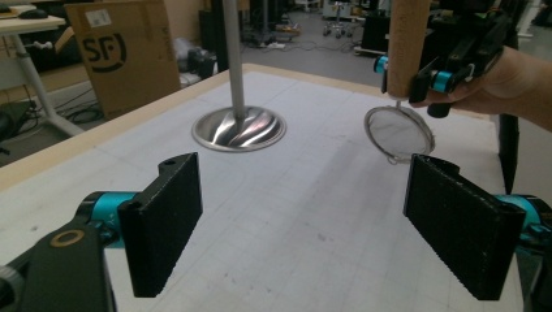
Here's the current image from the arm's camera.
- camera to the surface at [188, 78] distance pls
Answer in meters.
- 2.337 meters
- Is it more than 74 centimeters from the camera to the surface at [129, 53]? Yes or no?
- yes
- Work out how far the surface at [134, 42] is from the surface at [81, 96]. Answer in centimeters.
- 77.3 centimeters
